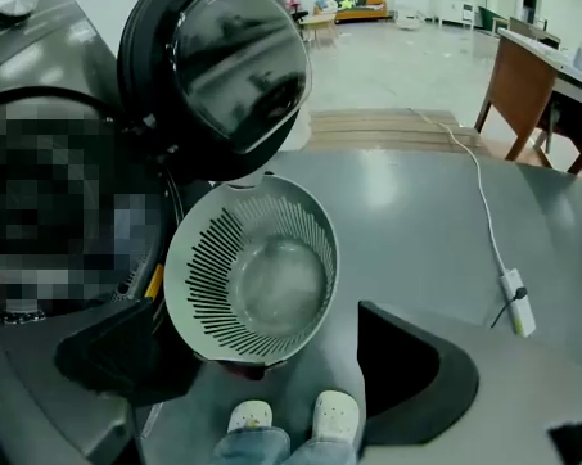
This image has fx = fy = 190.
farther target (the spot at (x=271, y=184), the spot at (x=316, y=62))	spot at (x=316, y=62)
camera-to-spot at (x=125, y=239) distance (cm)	27.7
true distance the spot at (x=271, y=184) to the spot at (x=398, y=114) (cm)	115.9
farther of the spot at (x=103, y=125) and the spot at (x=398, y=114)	spot at (x=398, y=114)
